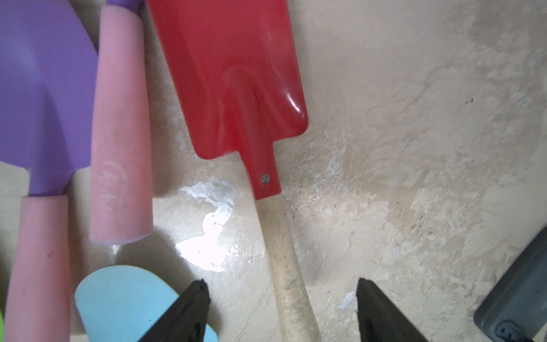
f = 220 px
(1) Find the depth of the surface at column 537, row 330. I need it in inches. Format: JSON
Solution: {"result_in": 7.2}
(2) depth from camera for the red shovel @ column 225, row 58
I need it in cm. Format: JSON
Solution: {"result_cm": 12.5}
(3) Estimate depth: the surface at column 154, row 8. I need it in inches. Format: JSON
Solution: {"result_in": 4.4}
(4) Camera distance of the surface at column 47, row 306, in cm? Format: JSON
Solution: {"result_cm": 12.5}
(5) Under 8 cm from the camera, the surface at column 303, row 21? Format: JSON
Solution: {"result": false}
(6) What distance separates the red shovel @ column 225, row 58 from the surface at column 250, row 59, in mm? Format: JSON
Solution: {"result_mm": 14}
